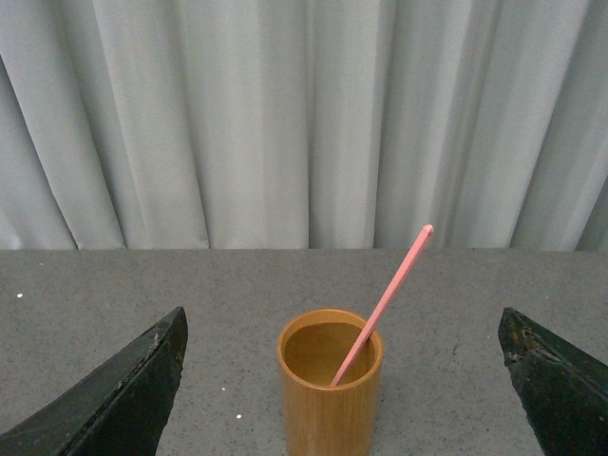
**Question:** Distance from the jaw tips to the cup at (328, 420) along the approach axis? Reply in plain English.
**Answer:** Looking down the gripper's axis, the fingertips are behind the cup by 96 mm.

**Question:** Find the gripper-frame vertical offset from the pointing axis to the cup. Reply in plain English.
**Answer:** In the wrist view, the vertical jog that puts the tool tip in line with the cup is 190 mm down.

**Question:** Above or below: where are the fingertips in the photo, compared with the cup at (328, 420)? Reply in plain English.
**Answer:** In the photo, the fingertips are above the cup at (328, 420).

